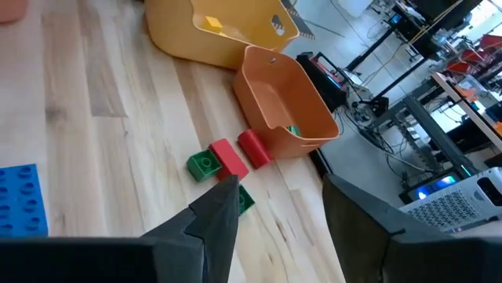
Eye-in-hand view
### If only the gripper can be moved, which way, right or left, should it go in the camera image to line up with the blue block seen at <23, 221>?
left

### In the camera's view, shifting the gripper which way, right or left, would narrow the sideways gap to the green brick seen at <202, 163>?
left

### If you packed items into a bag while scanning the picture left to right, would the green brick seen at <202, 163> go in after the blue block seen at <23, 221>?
yes

